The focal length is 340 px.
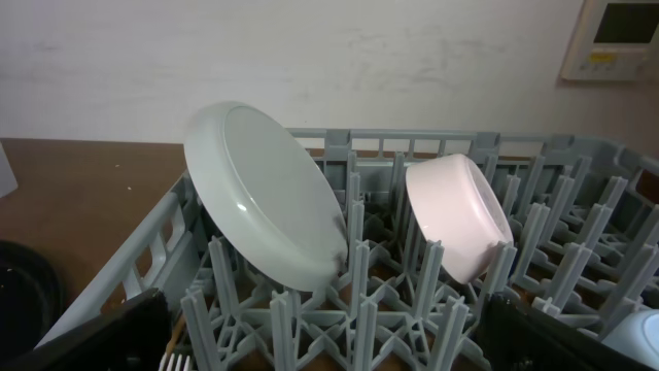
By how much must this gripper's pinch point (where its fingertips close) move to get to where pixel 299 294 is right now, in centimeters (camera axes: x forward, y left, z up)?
(18.3, 2.3, -5.6)

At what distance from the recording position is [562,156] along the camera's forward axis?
0.431 meters

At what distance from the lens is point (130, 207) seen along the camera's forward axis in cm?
45.0

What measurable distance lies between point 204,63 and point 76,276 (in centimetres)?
38.5

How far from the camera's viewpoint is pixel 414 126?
602 mm

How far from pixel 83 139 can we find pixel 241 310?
595mm

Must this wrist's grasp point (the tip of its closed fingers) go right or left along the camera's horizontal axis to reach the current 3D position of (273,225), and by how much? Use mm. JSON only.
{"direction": "left", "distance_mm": 35}

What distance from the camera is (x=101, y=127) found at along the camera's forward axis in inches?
25.29

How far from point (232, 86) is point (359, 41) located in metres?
0.232

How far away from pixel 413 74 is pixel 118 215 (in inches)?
19.26

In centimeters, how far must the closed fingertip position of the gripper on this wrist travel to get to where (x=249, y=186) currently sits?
14.0

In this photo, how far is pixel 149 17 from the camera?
542 millimetres

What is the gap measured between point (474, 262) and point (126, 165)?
1.822ft

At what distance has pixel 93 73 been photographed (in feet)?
1.947

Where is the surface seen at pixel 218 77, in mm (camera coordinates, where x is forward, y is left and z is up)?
(582, 188, 187)

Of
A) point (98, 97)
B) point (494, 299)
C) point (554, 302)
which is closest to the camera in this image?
point (494, 299)

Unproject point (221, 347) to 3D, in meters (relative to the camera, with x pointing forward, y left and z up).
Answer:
(0.245, 0.077, -0.120)

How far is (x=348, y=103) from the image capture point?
590 millimetres

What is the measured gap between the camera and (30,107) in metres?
0.632

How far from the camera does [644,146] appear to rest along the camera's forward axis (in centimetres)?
59.5

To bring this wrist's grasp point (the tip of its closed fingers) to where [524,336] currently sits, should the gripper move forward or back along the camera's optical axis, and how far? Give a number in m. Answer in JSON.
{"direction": "back", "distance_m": 0.019}

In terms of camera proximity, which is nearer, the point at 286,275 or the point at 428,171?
the point at 286,275

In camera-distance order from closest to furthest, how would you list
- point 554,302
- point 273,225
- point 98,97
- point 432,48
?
1. point 273,225
2. point 554,302
3. point 432,48
4. point 98,97

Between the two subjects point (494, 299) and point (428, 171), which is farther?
point (428, 171)

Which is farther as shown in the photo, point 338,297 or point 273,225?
point 338,297

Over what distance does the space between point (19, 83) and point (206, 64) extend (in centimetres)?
36.4

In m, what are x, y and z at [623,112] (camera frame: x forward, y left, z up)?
(0.569, -0.510, 0.123)
